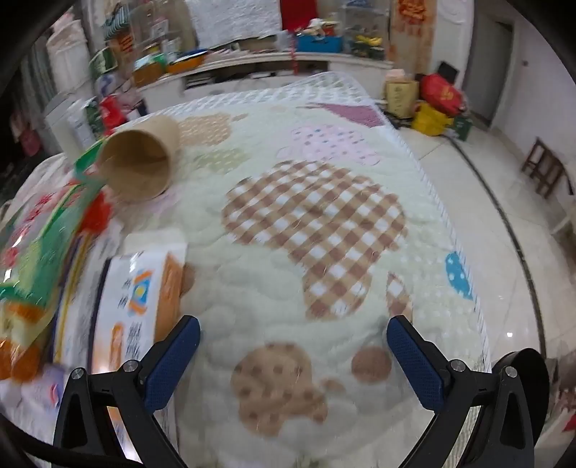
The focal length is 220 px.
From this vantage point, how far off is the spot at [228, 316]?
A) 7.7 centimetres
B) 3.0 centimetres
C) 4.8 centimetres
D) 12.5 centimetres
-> D
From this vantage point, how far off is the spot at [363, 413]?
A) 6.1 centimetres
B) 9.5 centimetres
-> B
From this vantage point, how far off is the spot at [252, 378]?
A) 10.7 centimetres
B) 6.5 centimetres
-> A
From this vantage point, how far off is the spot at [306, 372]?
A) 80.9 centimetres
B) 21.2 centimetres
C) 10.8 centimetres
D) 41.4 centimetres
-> C
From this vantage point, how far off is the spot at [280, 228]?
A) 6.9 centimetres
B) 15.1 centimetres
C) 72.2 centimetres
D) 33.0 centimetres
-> B
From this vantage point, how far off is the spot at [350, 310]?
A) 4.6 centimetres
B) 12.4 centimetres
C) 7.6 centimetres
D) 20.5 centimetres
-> B
